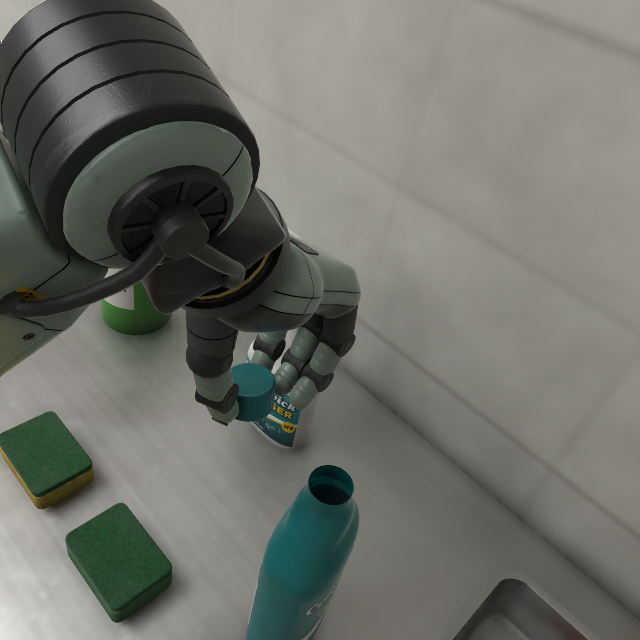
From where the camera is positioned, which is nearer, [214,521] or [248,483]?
[214,521]

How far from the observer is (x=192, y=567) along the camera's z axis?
61.0cm

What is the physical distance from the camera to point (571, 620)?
0.570 meters

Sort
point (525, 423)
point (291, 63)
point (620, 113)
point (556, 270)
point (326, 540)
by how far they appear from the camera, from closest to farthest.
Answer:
1. point (326, 540)
2. point (620, 113)
3. point (556, 270)
4. point (525, 423)
5. point (291, 63)

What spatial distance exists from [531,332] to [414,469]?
24.2cm

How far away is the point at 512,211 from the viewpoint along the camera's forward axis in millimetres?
583

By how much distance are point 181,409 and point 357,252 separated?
30.0cm

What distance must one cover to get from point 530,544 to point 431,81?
20.85 inches

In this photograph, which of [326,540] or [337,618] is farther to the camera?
[337,618]

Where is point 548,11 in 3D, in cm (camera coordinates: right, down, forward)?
(18.9, -25.5, 49.3)

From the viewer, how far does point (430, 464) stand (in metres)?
0.762

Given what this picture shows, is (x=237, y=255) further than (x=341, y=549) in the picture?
No

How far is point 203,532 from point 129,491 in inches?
3.79

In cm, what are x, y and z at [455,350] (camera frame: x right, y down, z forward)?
(15.9, 3.6, 70.1)

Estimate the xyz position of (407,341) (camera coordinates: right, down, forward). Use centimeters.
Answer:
(11.0, 2.7, 75.2)

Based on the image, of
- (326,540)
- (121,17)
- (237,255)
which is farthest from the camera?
(326,540)

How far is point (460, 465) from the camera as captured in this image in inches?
30.15

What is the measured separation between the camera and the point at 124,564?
0.568 m

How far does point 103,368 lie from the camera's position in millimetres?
786

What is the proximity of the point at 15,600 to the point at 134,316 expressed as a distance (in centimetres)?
37.3

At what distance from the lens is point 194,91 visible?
0.557 feet

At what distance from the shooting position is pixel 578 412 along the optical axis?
0.613 m

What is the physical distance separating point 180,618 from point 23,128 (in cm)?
52.6
